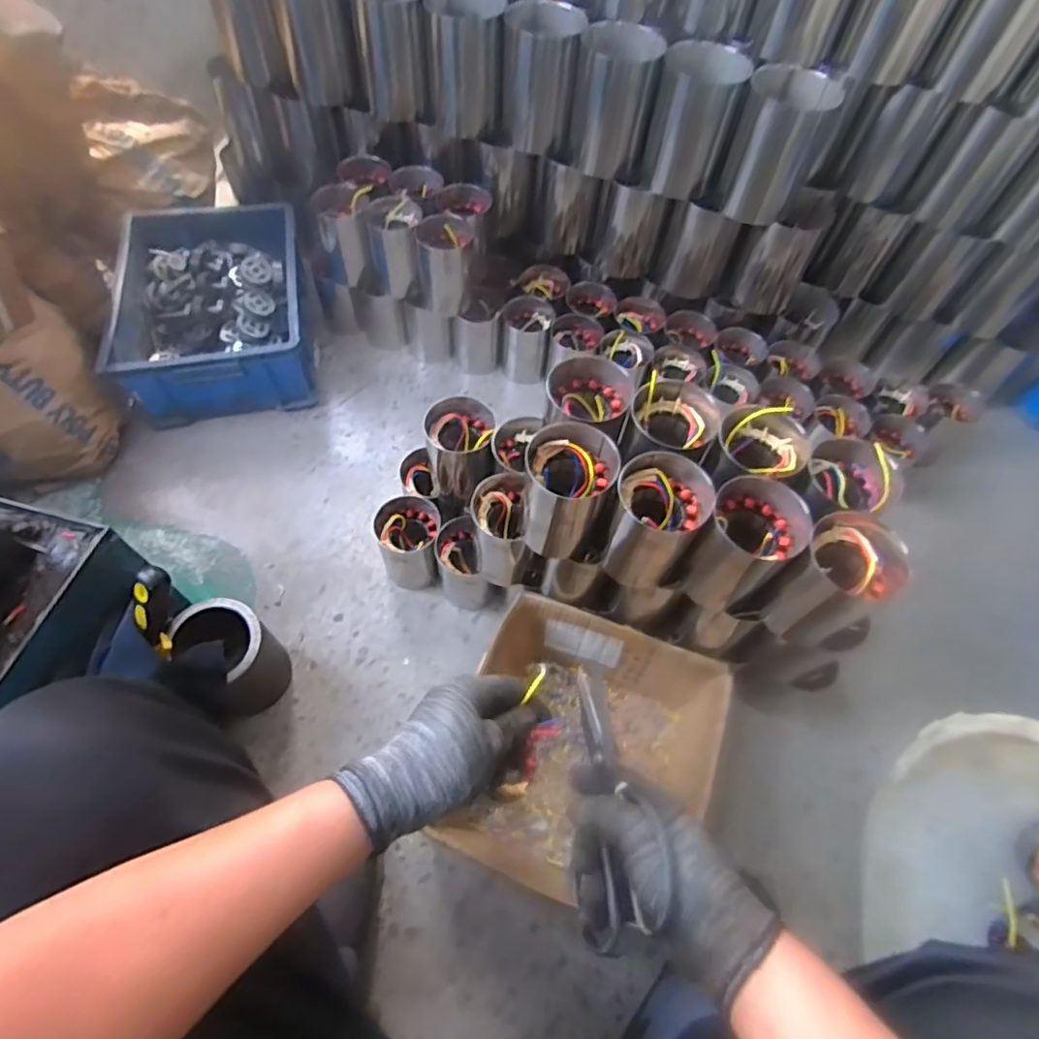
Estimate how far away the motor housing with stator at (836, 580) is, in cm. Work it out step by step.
Edges: (866, 515), (782, 644)
Actual size ~ 16.0 cm
Apparent size = sqrt((866 - 782)**2 + (644 - 515)**2) = 154 px
Focal length ~ 600 px
Depth = focal length * actual size / apparent size = 600 * 16.0 / 154 = 62.3 cm
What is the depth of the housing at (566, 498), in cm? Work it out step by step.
Edges: (568, 422), (568, 559)
Actual size ~ 14.7 cm
Apparent size = 559 - 422 = 137 px
Depth = focal length * actual size / apparent size = 600 * 14.7 / 137 = 64.4 cm
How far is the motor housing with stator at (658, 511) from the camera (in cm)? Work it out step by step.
Edges: (672, 452), (645, 589)
Actual size ~ 15.1 cm
Apparent size = sqrt((672 - 645)**2 + (589 - 452)**2) = 140 px
Depth = focal length * actual size / apparent size = 600 * 15.1 / 140 = 64.7 cm
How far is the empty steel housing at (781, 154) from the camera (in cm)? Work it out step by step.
Edges: (803, 67), (751, 225)
Actual size ~ 23.9 cm
Apparent size = sqrt((803 - 751)**2 + (225 - 67)**2) = 166 px
Depth = focal length * actual size / apparent size = 600 * 23.9 / 166 = 86.4 cm
